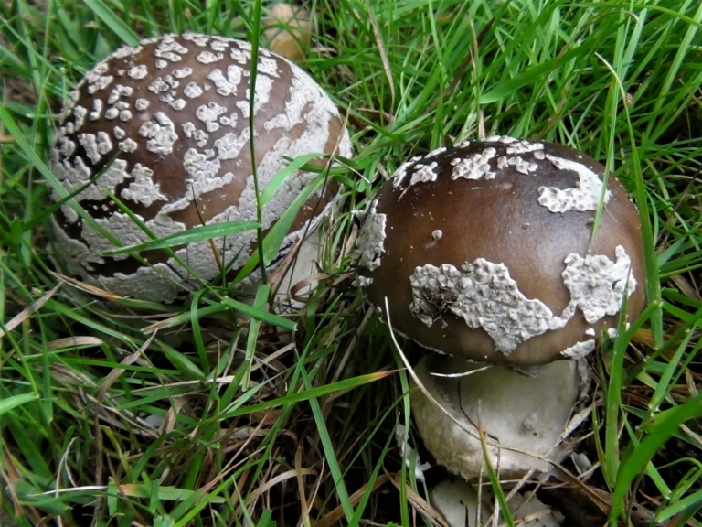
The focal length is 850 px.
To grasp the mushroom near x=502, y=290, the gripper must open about 3 inches.
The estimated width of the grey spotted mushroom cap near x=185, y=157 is 3 inches.
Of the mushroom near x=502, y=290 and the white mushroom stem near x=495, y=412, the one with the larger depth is the white mushroom stem.
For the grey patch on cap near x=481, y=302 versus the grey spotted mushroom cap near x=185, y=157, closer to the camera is the grey patch on cap.
